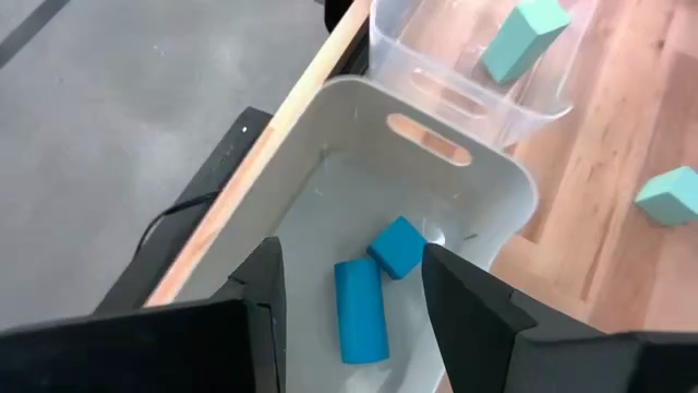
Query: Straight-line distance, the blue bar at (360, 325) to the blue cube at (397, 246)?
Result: 0.054 m
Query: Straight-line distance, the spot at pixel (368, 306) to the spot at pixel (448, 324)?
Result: 0.135 m
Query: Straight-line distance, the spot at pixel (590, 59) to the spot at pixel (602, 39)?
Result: 0.028 m
